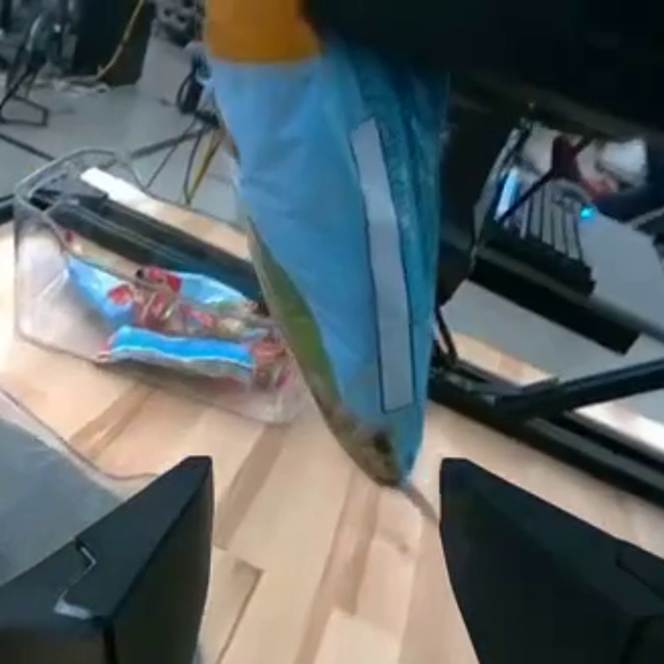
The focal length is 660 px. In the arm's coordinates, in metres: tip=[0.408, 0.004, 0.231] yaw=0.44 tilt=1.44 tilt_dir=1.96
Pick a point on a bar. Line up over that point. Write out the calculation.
Bar: pixel (345, 223)
Where the gripper would land: (327, 484)
Error right in the picture ≈ -0.017 m (measured in the arm's xy plane; from this camera angle, the point appears right of the landing spot)
Error up in the picture ≈ -0.008 m (measured in the arm's xy plane; from this camera angle, the point appears above the landing spot)
Picture right, in the arm's axes = (cos(yaw), sin(yaw)) = (cos(0.44), sin(0.44)) = (0.905, 0.426)
Picture up, in the arm's axes = (-sin(yaw), cos(yaw)) = (-0.426, 0.905)
Move = error right × picture right + error up × picture up = -0.017 × (0.905, 0.426) + (-0.008) × (-0.426, 0.905) = (-0.012, -0.014) m
Goal = tip + move = (0.408, 0.004) + (-0.012, -0.014) = (0.396, -0.010) m
Distance to move = √((-0.012)² + (-0.014)²) = 0.018 m
Lined up already (within 0.02 m)? 0.018 < 0.02, so yes
